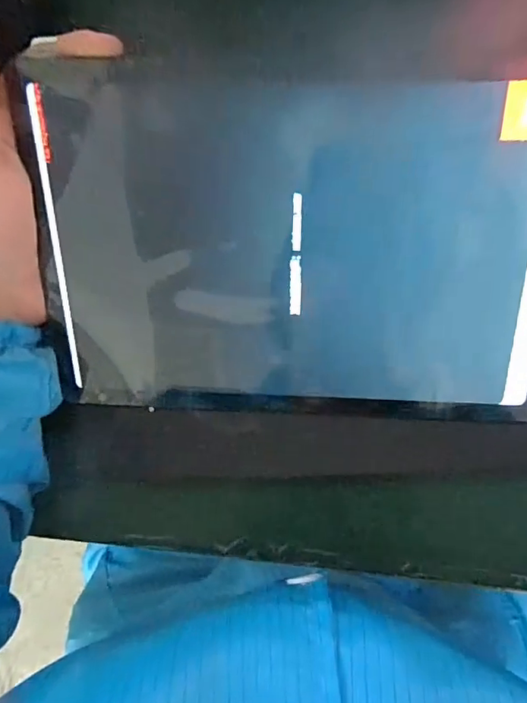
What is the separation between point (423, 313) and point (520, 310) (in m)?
0.043

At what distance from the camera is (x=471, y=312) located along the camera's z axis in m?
0.234

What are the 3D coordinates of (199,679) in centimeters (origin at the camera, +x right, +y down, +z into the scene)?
(-3.0, 15.4, 22.2)

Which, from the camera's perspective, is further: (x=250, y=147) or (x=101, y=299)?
(x=101, y=299)

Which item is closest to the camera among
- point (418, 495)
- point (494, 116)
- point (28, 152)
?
point (494, 116)

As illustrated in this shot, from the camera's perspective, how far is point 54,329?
0.853 ft

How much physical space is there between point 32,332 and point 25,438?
0.052 metres

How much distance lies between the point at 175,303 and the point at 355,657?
0.635ft

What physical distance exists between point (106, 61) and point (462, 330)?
190 mm

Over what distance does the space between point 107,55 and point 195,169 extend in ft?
0.174

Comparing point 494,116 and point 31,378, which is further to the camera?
point 31,378

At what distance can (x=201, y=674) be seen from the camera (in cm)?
22.5

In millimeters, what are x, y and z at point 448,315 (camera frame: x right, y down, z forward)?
(88, -16, 237)

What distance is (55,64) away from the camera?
0.223 metres

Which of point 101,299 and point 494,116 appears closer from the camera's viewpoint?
point 494,116

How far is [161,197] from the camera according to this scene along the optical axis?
0.233 m

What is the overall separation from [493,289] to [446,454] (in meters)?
0.093

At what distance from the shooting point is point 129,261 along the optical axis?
0.801ft

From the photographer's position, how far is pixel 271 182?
226 mm

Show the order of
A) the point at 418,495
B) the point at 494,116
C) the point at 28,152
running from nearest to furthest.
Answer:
the point at 494,116 → the point at 28,152 → the point at 418,495

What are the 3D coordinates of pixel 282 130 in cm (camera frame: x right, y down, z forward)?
(0.8, -8.9, 21.8)

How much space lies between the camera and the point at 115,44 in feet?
0.719

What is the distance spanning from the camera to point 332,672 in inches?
8.91
